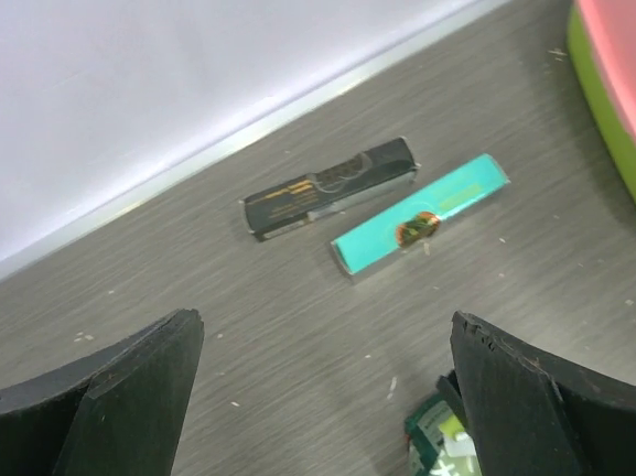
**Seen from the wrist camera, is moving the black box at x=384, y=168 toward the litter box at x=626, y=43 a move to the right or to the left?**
Right

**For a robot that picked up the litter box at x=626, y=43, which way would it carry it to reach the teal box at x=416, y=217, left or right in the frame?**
Left

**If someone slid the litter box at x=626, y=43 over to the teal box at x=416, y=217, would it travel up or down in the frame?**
Down

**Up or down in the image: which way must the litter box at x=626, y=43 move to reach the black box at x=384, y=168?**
Down

